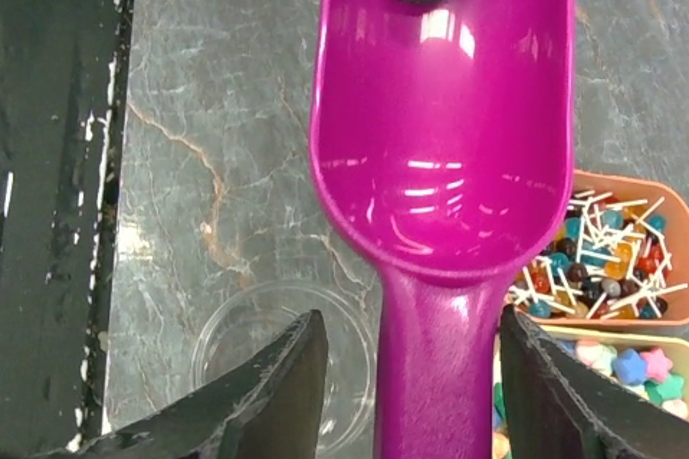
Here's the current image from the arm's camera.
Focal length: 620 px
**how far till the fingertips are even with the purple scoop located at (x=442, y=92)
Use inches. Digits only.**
2.2

